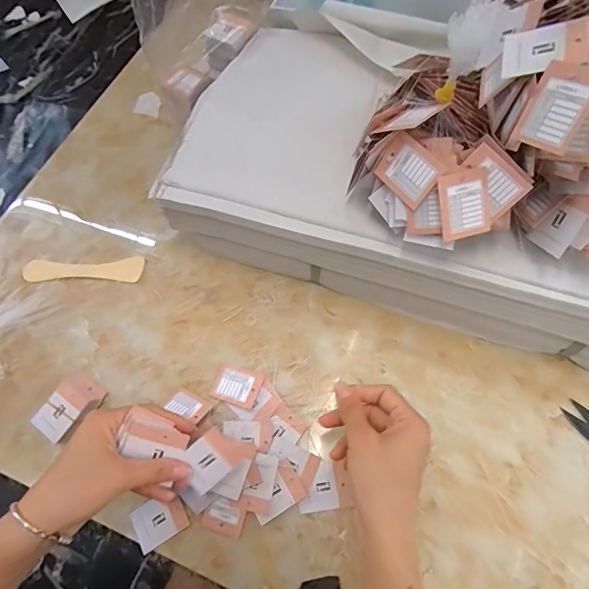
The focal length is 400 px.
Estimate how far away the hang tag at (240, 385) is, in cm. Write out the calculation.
Endpoints: (216, 379), (258, 395)
Real size ≈ 4.7 cm
Size in the image = √((258 - 216)² + (395 - 379)²) = 45 px
Distance = focal length × real size / size in the image = 400 × 4.7 / 45 = 41.8 cm
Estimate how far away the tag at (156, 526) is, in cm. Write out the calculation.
Endpoints: (136, 537), (183, 505)
Real size ≈ 5.3 cm
Size in the image = √((183 - 136)² + (537 - 505)²) = 57 px
Distance = focal length × real size / size in the image = 400 × 5.3 / 57 = 37.2 cm
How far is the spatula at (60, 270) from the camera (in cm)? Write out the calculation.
Endpoints: (23, 269), (144, 269)
Real size ≈ 15.2 cm
Size in the image = 144 - 23 = 121 px
Distance = focal length × real size / size in the image = 400 × 15.2 / 121 = 50.2 cm
